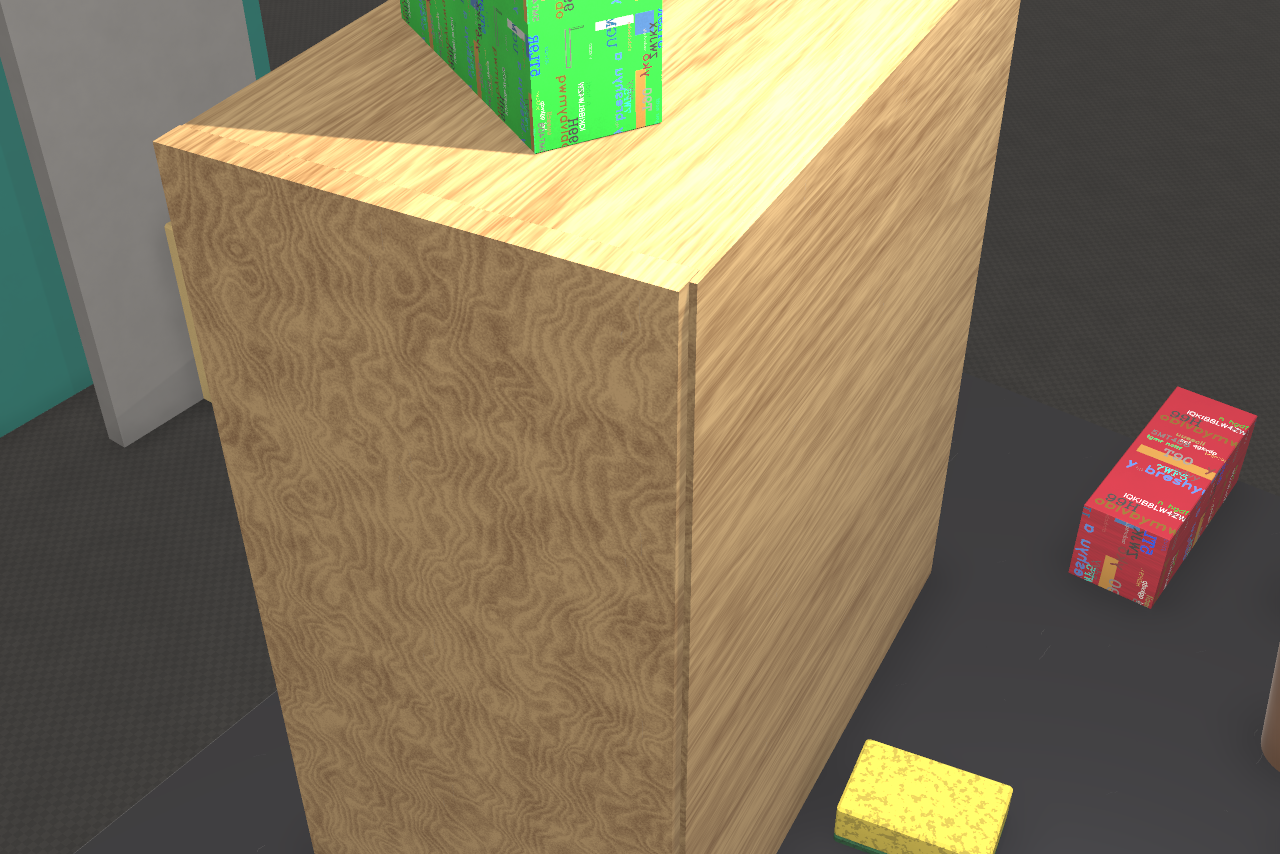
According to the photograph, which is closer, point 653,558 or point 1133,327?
point 653,558

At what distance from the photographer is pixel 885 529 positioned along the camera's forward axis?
3.351ft

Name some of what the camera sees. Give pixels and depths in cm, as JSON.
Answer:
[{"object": "box", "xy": [1161, 496], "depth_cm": 118.2}]

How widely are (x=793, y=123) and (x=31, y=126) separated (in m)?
1.58

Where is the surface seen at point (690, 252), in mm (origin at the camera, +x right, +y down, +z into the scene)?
(20, -70, 604)

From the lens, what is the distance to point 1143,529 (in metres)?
1.15

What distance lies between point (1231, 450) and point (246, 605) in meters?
1.32

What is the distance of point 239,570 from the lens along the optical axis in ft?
6.91

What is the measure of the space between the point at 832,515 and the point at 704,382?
0.28m

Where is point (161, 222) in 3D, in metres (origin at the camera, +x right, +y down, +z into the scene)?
(-0.697, -0.298, 2.209)

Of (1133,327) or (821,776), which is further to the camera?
(1133,327)

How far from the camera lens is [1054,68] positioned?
334.7 centimetres

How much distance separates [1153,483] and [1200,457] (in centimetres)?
5.6

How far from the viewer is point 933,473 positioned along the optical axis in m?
1.11

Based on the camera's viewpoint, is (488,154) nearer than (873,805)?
Yes

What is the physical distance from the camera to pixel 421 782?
0.88 meters

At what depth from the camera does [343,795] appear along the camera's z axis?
3.081ft

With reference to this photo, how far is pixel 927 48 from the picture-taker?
0.78 meters
